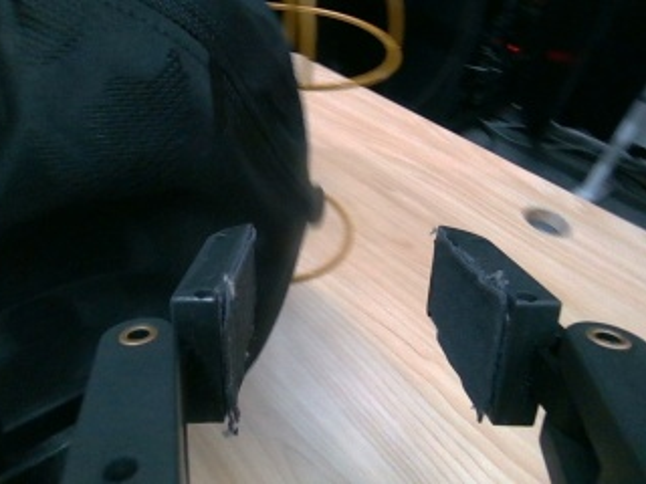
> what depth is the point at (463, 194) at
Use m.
0.53 metres.
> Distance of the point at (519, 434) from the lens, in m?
0.31 metres.
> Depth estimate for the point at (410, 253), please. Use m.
0.43 metres.
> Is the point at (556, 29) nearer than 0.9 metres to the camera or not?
Nope.
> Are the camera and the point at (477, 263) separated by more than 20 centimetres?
Nope.
